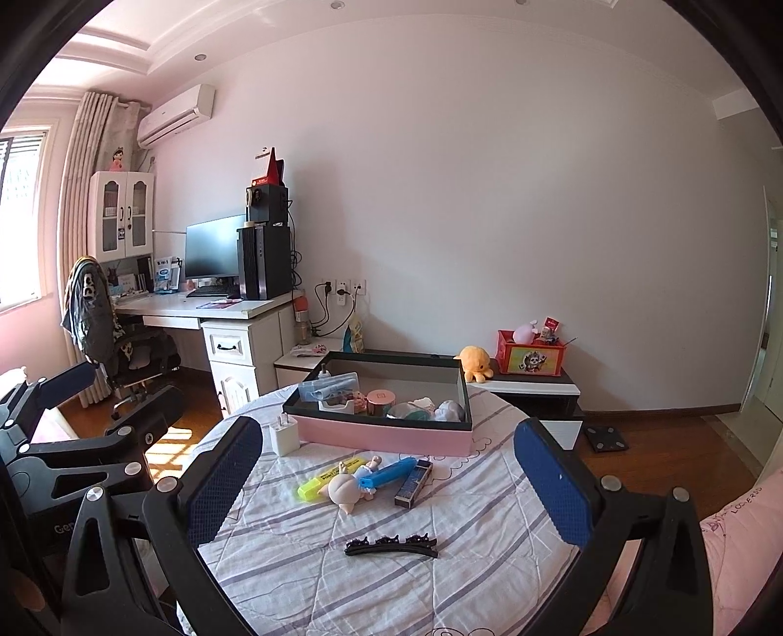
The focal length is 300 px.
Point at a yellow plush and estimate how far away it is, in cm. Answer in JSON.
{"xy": [474, 358], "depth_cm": 131.7}
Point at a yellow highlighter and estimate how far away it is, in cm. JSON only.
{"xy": [308, 491], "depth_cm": 31.7}
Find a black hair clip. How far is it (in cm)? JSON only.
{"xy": [417, 544], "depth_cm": 25.1}
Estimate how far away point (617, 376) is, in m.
1.455
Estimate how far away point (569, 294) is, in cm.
140.9
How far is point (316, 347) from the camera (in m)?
1.530
